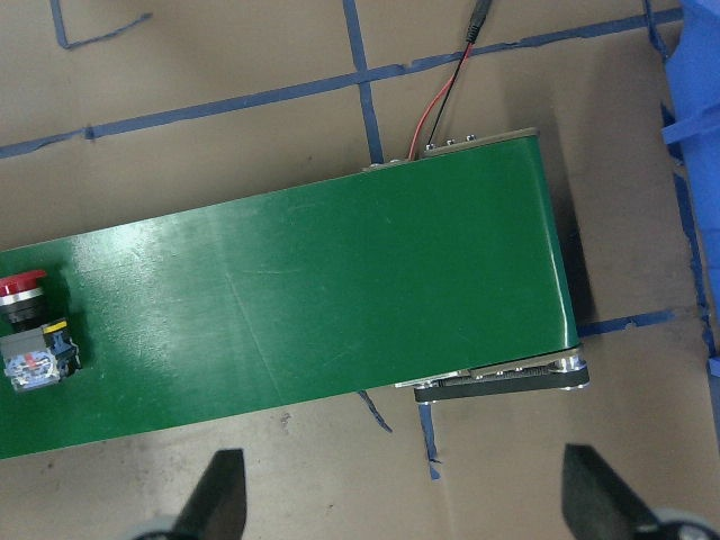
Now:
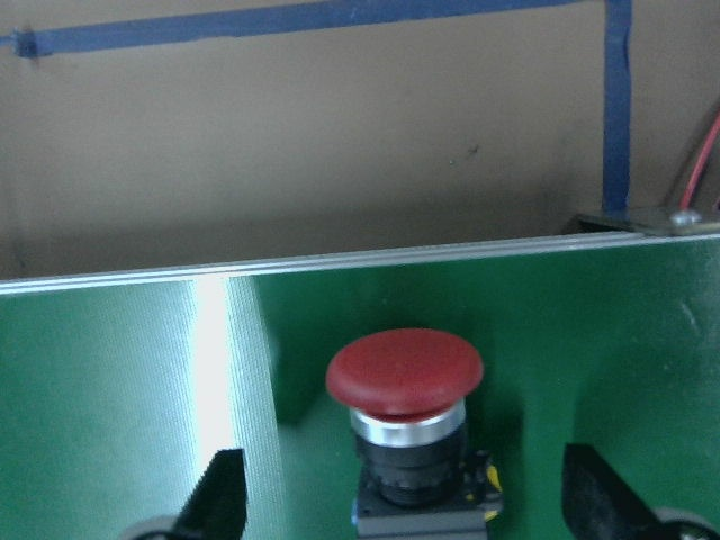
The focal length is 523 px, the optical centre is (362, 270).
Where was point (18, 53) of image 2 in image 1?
[85, 138]
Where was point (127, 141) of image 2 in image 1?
[141, 174]
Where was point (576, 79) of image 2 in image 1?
[351, 120]
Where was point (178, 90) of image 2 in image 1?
[164, 146]
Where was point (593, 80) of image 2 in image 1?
[359, 119]
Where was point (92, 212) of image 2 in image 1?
[125, 211]
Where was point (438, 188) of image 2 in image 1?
[295, 178]
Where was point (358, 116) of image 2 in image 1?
[252, 148]
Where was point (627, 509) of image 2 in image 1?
on the gripper
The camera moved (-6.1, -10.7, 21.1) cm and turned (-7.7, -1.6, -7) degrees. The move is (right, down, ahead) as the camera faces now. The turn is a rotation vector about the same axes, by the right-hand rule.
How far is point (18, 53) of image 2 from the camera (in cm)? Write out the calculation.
In image 1: (85, 138)
Lens distortion: small
With the camera's turn undone = (85, 138) rotated by (7.7, 1.6, 7) degrees = (114, 29)
Parallax in x = 114 − 18 = 96 px
Pixels from centre = 114 − 362 = -248 px
Depth = (focal length × move right − pixels from centre × move ahead) ÷ parallax = (523 × (-6.1) − (-248) × 21.1) ÷ 96 = (-3190.3 − (-5232.8)) ÷ 96 = 2042.5 ÷ 96 = 21.3 cm
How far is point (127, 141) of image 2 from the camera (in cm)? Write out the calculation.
In image 1: (141, 174)
Lens distortion: small
With the camera's turn undone = (141, 174) rotated by (7.7, 1.6, 7) degrees = (168, 74)
Parallax in y = 74 − 141 = -67 px
Pixels from centre = 74 − 270 = -196 px
Depth = (focal length × move down − pixels from centre × move ahead) ÷ parallax = (523 × (-10.7) − (-196) × 21.1) ÷ (-67) = (-5596.1 − (-4135.6)) ÷ (-67) = -1460.5 ÷ (-67) = 21.8 cm
